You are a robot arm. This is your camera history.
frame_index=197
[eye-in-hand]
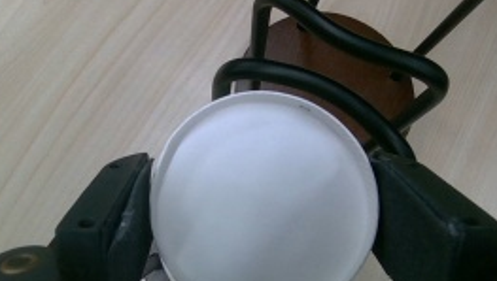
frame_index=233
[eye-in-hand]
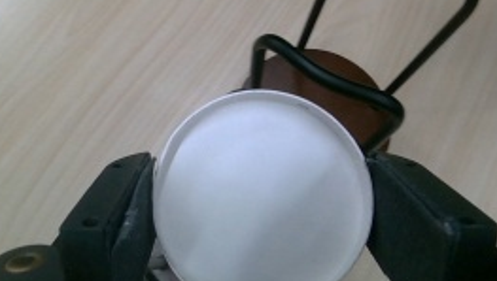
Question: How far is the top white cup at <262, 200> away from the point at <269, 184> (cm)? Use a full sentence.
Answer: The top white cup at <262, 200> and the point at <269, 184> are 0.4 centimetres apart.

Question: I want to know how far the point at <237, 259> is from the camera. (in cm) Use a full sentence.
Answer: The point at <237, 259> has a depth from the camera of 8.9 centimetres.

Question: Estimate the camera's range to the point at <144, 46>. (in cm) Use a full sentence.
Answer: The depth of the point at <144, 46> is 30.3 centimetres.

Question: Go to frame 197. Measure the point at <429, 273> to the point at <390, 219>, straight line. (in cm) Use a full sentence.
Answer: The distance from the point at <429, 273> to the point at <390, 219> is 1.6 centimetres.

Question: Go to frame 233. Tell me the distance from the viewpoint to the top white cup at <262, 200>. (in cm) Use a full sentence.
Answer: The camera is separated from the top white cup at <262, 200> by 9.2 centimetres.

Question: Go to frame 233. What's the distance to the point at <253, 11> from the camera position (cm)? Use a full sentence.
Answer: Looking through the camera, the point at <253, 11> is about 32.1 centimetres away.

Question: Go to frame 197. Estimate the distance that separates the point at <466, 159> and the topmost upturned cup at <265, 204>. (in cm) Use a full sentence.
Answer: The 3D distance between the point at <466, 159> and the topmost upturned cup at <265, 204> comes to 20.8 centimetres.

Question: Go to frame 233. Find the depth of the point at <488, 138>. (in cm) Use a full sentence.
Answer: The point at <488, 138> lies at roughly 30.1 centimetres from the camera.

